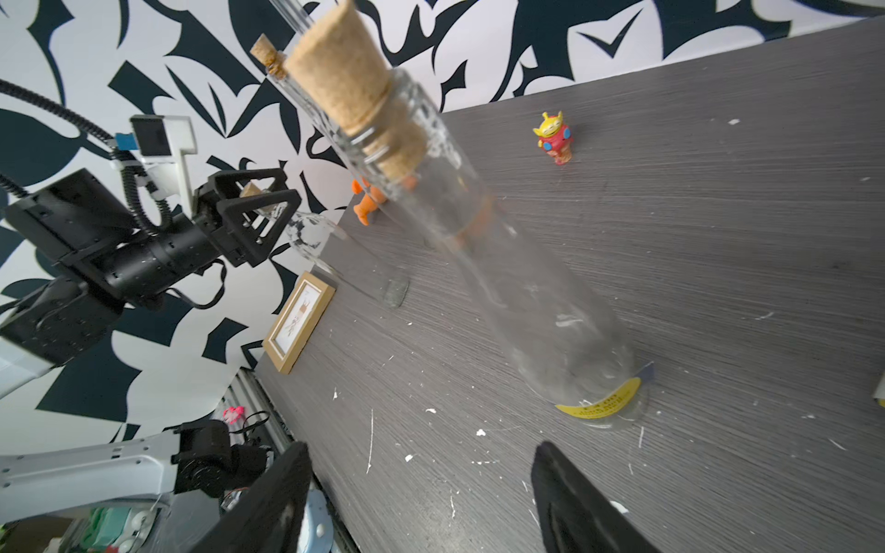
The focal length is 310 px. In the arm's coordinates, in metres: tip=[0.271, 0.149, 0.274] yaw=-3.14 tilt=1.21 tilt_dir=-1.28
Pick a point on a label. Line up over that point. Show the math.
Label: at (613, 404)
Going straight down, the gripper lands at: (611, 506)
Offset right in the image ~ 0.036 m
Offset up in the image ~ 0.046 m
Image right, in the arm's axes = (cos(yaw), sin(yaw)) = (cos(-3.14), sin(-3.14)) = (-1.000, -0.002)
Image up, in the arm's axes = (-sin(yaw), cos(yaw)) = (0.002, -1.000)
Move = offset right * image right + offset up * image up = 0.036 * (-1.000, -0.002) + 0.046 * (0.002, -1.000) = (-0.036, -0.046) m
Target = tip + move = (0.271, 0.149) + (-0.036, -0.046) = (0.235, 0.103) m
Distance to move = sqrt((-0.036)**2 + (-0.046)**2) = 0.058 m
Lined up before moving (within 0.02 m)? 0.058 >= 0.02, so no
